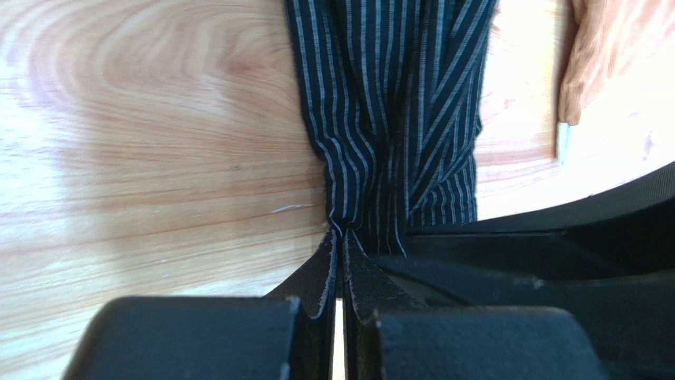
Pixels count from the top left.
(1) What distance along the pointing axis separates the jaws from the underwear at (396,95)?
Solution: 0.044 meters
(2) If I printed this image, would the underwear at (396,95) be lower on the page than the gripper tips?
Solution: No
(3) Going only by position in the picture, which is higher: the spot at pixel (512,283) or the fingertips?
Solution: The fingertips
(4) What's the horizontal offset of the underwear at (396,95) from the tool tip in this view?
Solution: Right by 0.023 meters
